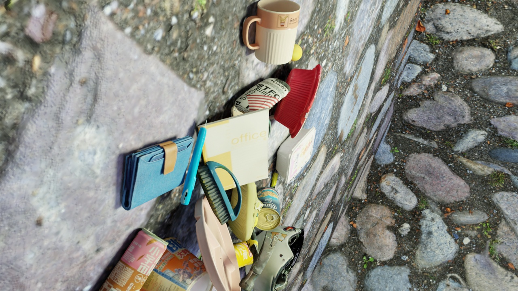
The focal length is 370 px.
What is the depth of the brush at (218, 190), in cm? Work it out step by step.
Opposite edges: (208, 161), (235, 220)
Real size across the view: about 13.3 cm
Size in pixels = sqrt((235 - 208)^2 + (220 - 161)^2) = 65 px
Distance = focal length * real size / size in pixels = 370 * 13.3 / 65 = 75.7 cm
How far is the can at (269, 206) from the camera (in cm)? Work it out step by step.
Opposite edges: (269, 186), (268, 230)
Real size across the view: about 12.3 cm
Size in pixels = sqrt((269 - 268)^2 + (230 - 186)^2) = 44 px
Distance = focal length * real size / size in pixels = 370 * 12.3 / 44 = 103.4 cm
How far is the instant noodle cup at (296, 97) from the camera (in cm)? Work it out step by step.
Opposite edges: (319, 64), (291, 138)
Real size across the view: about 19.5 cm
Size in pixels = sqrt((319 - 291)^2 + (138 - 64)^2) = 79 px
Distance = focal length * real size / size in pixels = 370 * 19.5 / 79 = 91.3 cm
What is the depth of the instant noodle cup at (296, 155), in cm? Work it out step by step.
Opposite edges: (314, 127), (278, 174)
Real size across the view: about 18.5 cm
Size in pixels = sqrt((314 - 278)^2 + (174 - 127)^2) = 59 px
Distance = focal length * real size / size in pixels = 370 * 18.5 / 59 = 116.0 cm
